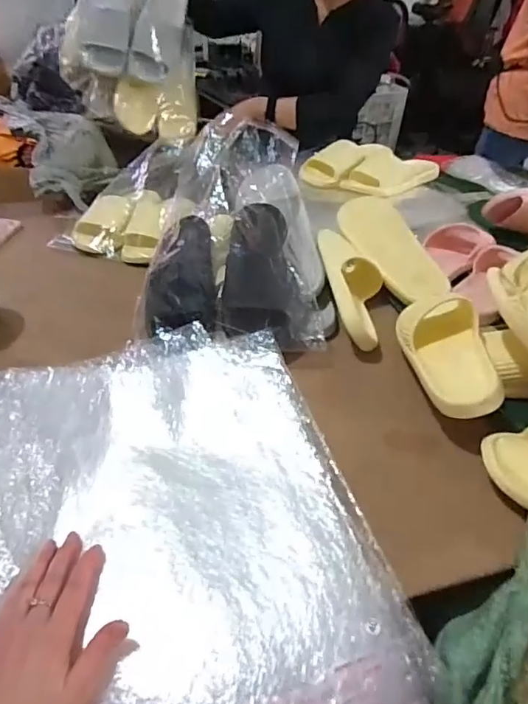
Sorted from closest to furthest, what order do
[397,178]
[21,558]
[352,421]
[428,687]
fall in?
[428,687] < [21,558] < [352,421] < [397,178]

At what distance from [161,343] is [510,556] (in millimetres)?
470

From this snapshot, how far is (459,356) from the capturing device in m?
0.705

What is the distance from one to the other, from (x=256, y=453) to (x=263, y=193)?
1.730 feet

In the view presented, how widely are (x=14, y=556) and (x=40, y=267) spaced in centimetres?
66.3

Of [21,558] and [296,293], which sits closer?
[21,558]

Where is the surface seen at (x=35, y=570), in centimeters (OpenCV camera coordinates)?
(-20.7, 19.8, 47.5)

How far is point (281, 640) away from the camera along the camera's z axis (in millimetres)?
447

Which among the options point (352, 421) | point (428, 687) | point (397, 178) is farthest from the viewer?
point (397, 178)

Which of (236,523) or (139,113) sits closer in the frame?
(236,523)

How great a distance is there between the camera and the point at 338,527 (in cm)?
52.5

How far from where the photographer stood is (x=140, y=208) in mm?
1081

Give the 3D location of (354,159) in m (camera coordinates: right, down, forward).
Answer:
(0.203, -0.435, 1.177)

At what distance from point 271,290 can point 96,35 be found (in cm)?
89.7

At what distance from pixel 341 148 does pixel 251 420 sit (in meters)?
0.833

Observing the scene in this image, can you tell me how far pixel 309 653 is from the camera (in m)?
0.441

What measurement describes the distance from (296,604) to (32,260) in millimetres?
817

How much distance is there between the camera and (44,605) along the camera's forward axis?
0.446 m

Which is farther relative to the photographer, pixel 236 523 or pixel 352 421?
pixel 352 421

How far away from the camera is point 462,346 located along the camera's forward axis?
716mm

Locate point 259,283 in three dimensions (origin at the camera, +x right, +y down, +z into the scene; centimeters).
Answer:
(-0.8, -10.1, 76.8)

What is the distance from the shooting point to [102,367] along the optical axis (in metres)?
0.653

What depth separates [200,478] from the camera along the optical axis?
0.562 meters
